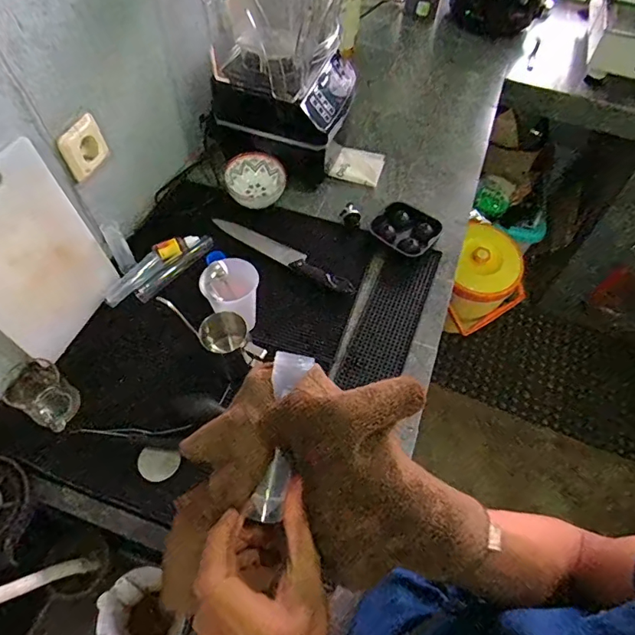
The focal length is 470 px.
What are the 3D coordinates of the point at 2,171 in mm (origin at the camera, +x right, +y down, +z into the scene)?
(-398, -186, 595)

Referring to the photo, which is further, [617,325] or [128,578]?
[617,325]

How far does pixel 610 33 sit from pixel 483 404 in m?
1.293

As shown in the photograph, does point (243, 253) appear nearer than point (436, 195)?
Yes

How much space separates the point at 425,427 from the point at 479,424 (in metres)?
0.203

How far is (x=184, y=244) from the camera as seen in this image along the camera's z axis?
2.881 feet

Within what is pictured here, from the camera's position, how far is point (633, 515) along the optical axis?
1679 mm

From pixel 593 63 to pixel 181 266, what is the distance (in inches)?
50.29

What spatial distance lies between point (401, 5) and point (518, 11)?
0.380 m

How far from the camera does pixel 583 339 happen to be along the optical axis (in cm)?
201.7

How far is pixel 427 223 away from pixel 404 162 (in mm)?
234

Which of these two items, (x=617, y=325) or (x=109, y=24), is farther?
(x=617, y=325)

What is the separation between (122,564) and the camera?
0.785 meters

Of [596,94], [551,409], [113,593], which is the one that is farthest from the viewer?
[551,409]

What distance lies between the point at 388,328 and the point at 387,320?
1.7 cm

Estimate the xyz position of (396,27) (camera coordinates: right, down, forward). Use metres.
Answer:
(0.273, -1.000, 1.536)

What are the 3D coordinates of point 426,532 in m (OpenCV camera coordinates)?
(0.076, 0.148, 0.332)

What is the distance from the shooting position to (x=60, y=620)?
0.783m

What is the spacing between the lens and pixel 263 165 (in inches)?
38.14

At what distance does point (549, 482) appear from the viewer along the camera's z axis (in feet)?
5.668

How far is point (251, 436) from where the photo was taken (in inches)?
12.72

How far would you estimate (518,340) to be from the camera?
1967 millimetres

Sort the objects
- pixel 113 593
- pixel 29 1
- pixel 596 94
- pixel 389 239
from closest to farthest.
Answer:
1. pixel 29 1
2. pixel 113 593
3. pixel 389 239
4. pixel 596 94
